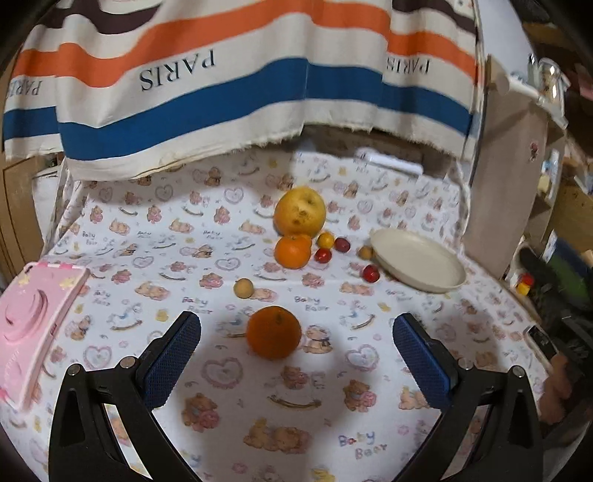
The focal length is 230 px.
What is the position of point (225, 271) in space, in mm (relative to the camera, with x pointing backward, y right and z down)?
(-293, -93, 33)

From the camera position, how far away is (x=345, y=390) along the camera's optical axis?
166 millimetres

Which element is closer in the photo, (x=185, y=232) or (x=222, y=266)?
(x=222, y=266)

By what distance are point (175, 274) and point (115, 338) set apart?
123 mm

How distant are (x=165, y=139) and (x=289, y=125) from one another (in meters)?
0.183

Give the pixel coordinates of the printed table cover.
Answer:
(363, 445)

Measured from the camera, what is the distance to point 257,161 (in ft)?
1.218

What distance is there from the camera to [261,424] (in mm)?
132

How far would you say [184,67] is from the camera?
23.1 centimetres

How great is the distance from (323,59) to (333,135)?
22.6 cm

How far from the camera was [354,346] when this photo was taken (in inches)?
8.36

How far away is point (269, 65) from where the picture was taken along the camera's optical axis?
0.742ft

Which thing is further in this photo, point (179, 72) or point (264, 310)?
point (179, 72)

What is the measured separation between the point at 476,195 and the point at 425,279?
357 millimetres

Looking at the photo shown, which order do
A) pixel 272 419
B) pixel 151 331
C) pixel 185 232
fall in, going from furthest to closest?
pixel 185 232
pixel 151 331
pixel 272 419

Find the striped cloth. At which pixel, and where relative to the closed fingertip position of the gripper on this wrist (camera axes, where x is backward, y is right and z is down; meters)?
(237, 92), offset (-0.129, -0.080, -0.252)

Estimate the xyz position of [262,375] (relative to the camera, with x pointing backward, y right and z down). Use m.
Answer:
(-0.173, -0.028, 0.110)

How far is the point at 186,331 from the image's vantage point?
0.089 metres

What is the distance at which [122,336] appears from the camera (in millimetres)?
168
